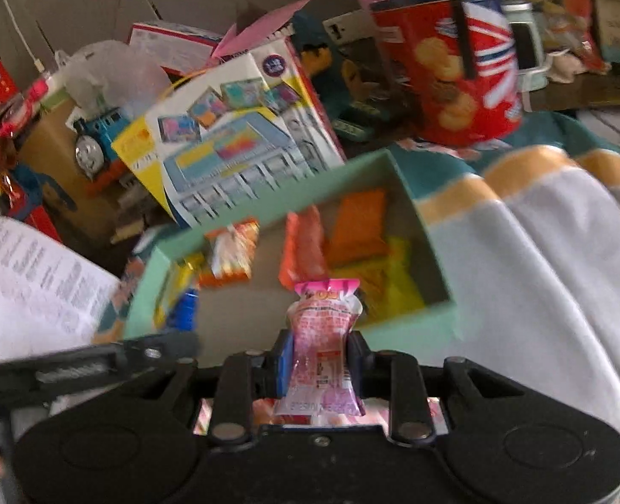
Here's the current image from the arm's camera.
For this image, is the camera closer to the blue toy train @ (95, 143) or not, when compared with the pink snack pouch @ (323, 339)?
No
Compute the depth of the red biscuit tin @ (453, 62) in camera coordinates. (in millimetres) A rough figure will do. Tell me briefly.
Maybe 301 millimetres.
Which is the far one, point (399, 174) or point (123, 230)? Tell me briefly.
Point (123, 230) is more distant.
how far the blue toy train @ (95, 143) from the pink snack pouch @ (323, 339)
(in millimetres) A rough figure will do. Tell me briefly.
That's roughly 690 millimetres.
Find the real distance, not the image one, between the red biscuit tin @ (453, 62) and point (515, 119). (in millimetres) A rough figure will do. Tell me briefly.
They're about 137 millimetres apart.
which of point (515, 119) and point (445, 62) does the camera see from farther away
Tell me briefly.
Point (515, 119), it's more distant.
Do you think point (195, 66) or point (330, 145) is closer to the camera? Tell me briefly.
The closer one is point (330, 145).
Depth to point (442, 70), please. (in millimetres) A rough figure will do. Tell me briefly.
Close to 315 millimetres.
